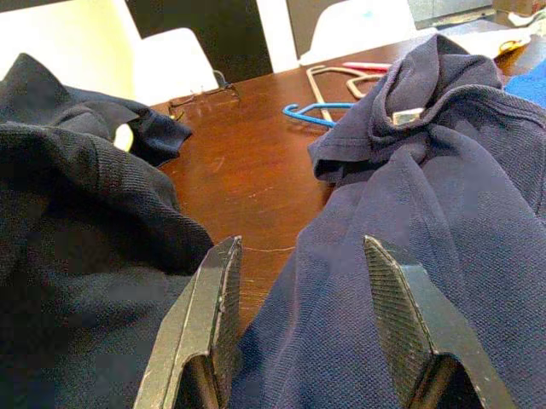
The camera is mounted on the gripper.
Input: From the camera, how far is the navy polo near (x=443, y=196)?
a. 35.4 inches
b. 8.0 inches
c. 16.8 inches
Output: b
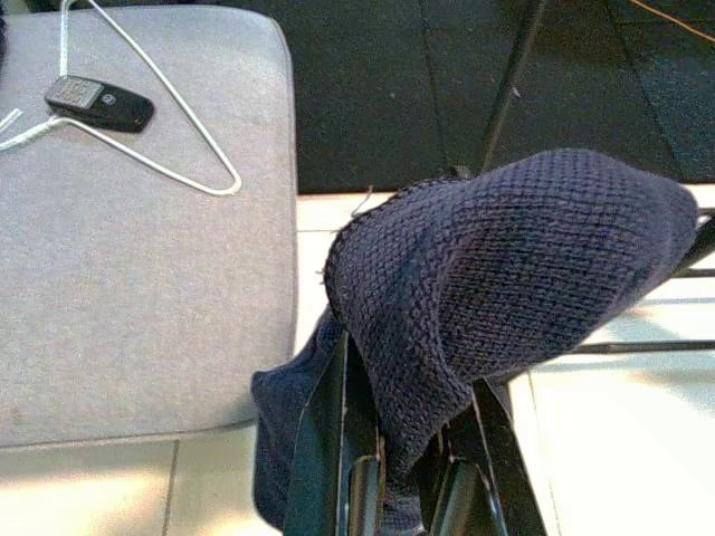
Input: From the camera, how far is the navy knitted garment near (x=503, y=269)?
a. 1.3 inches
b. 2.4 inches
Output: b
